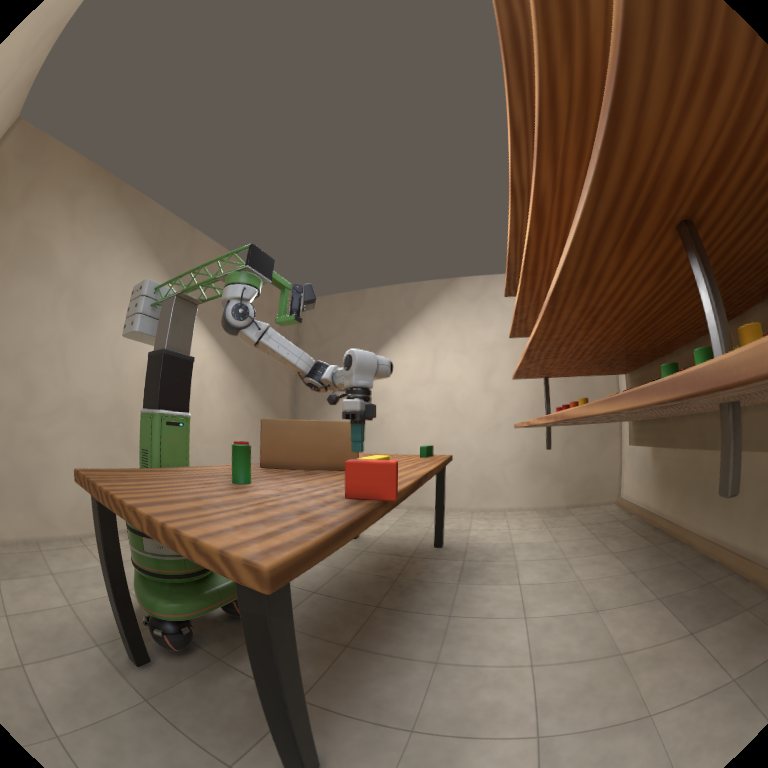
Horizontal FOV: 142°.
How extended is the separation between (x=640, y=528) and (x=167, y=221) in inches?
191.67

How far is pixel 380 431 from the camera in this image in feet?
11.766

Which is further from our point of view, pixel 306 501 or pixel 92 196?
pixel 92 196

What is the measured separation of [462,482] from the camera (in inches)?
125.81

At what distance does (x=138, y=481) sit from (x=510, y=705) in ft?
4.245

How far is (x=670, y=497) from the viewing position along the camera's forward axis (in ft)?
5.206

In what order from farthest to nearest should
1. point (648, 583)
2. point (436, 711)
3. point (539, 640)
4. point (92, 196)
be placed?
1. point (92, 196)
2. point (648, 583)
3. point (539, 640)
4. point (436, 711)

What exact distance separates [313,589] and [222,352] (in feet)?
7.796

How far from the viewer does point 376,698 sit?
0.618 metres

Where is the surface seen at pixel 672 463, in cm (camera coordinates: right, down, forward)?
(228.7, 63.0, 163.0)

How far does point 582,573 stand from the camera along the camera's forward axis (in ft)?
4.337

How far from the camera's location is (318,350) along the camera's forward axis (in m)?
4.030

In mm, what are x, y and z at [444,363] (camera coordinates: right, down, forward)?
(689, -233, 3466)

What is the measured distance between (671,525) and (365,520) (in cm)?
247.4

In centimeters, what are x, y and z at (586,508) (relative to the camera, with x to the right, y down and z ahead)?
(218.1, 134.1, 264.4)

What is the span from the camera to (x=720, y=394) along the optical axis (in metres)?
0.199

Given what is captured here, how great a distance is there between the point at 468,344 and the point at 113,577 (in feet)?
11.586

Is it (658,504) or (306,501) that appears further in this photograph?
(658,504)

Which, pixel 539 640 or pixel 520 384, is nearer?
pixel 539 640

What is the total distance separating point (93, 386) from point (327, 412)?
8.939 ft

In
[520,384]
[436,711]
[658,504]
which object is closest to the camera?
[436,711]

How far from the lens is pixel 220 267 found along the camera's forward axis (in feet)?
3.222

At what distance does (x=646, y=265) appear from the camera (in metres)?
0.613
